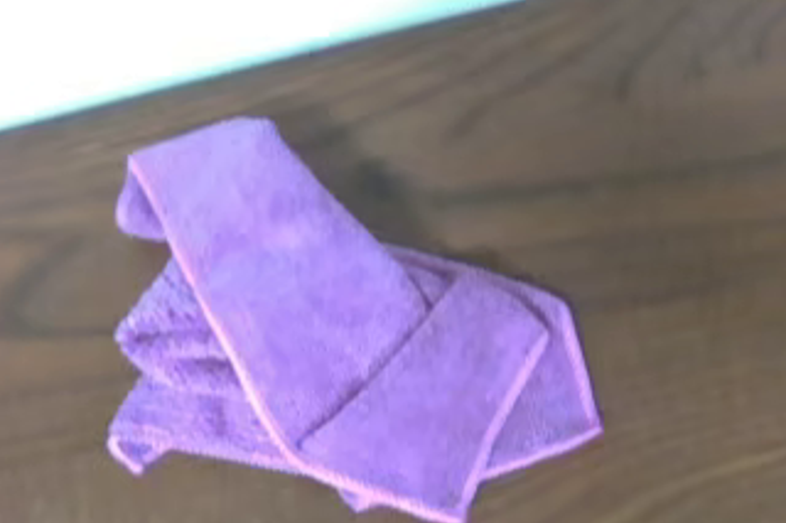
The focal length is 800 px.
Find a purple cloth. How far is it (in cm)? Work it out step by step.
Position in the image: (352, 362)
Opposite edges: (149, 288), (580, 360)
Span in the image = √((580 - 149)² + (360 - 288)²) = 437 px
Physical span ≈ 16.8 cm
Depth = focal length × physical span / span in the image = 800 × 16.8 / 437 = 30.8 cm
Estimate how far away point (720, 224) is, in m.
0.33
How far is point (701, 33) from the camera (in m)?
0.35
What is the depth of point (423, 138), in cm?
34.6
